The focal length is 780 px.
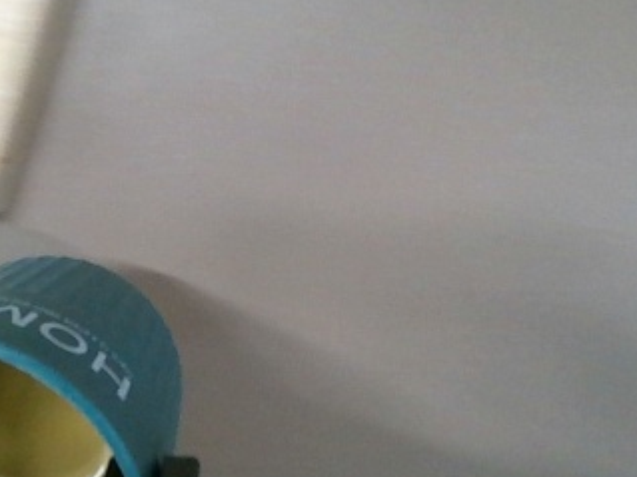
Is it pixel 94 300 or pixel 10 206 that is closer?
pixel 94 300

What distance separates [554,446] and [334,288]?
0.08m

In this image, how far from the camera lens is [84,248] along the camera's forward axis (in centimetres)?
24.4

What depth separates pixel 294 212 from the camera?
24.2cm

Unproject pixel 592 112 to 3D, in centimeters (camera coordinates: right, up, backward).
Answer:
(7.9, 3.7, -23.8)

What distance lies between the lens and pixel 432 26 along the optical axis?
234 mm

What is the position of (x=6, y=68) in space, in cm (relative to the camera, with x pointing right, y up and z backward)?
(-9.6, 5.2, -22.7)

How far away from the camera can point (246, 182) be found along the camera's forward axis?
0.789 ft

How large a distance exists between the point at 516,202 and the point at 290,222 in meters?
0.07

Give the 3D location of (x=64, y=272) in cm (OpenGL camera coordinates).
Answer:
(-6.3, -0.8, -18.6)

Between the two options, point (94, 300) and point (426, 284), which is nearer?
point (94, 300)

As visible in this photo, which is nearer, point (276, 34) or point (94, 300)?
point (94, 300)

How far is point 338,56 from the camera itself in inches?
9.25

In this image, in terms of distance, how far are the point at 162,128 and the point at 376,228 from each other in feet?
0.24

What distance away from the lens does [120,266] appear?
24.5cm

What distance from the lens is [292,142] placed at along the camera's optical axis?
23.9 cm

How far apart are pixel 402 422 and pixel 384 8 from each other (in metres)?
0.13

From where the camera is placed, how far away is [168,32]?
23.3cm

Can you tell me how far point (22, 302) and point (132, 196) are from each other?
0.09 m

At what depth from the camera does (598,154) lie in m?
0.24

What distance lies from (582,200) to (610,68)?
0.04 metres
